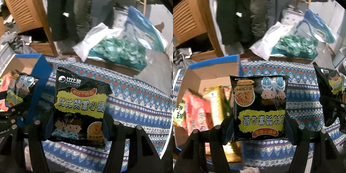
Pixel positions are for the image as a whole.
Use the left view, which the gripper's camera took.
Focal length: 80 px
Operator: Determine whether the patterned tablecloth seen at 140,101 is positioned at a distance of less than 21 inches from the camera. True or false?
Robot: True
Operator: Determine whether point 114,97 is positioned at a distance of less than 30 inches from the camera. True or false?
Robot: True
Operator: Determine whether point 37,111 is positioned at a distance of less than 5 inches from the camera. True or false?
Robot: False
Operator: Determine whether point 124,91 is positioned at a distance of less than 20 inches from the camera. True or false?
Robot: True
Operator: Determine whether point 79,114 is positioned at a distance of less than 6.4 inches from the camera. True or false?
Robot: True
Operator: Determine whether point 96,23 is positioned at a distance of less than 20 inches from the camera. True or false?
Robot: True
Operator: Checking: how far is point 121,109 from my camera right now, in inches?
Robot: About 11.1 inches
